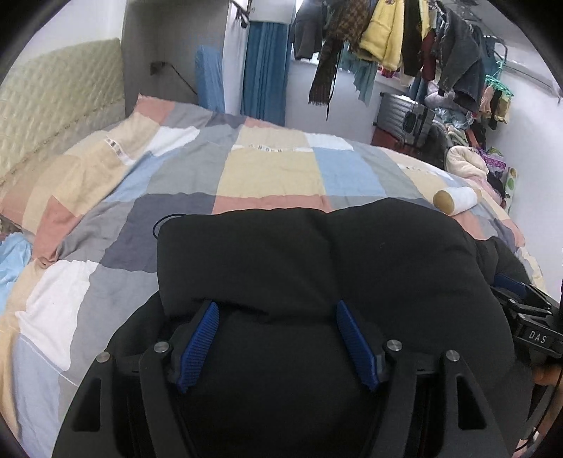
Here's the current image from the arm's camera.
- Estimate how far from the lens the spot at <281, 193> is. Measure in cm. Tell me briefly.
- Depth: 43.4 cm.
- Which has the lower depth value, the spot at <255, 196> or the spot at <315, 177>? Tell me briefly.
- Looks like the spot at <255, 196>.
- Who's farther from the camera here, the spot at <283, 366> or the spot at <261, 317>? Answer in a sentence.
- The spot at <261, 317> is the farther one.
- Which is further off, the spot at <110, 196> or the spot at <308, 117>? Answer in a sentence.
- The spot at <308, 117> is the farther one.
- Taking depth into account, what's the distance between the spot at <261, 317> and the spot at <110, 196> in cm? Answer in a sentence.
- It's about 45.8 cm.
